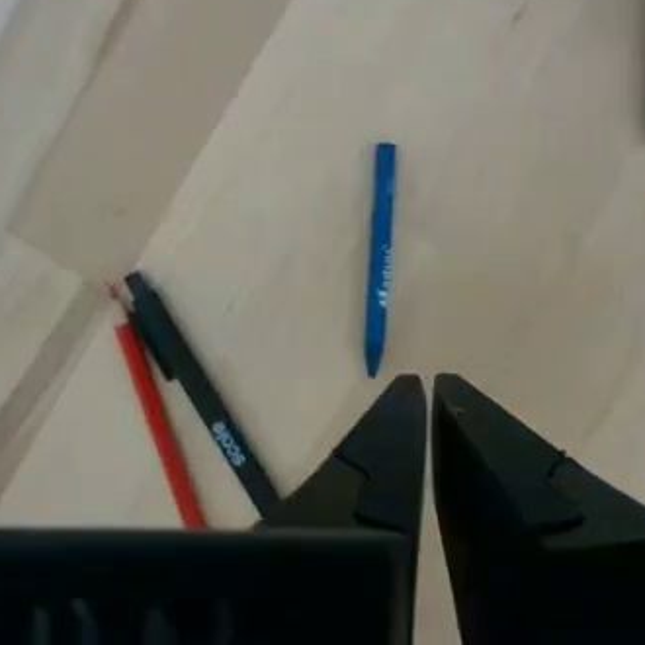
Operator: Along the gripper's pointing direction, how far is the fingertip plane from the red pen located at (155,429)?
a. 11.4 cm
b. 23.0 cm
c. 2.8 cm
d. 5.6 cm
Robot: a
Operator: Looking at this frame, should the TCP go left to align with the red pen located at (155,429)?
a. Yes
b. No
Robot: a
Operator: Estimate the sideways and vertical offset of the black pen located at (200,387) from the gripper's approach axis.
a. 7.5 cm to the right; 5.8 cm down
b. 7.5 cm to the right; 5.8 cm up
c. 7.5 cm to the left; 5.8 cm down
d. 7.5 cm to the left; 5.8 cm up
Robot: c
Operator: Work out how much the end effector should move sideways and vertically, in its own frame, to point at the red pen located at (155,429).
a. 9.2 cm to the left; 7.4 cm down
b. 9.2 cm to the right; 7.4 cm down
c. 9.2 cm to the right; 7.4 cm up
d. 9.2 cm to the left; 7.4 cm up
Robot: a
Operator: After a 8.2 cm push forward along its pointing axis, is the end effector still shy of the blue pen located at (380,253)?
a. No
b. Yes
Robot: b
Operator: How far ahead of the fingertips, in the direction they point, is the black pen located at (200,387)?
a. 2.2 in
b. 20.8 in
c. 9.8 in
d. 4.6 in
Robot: d
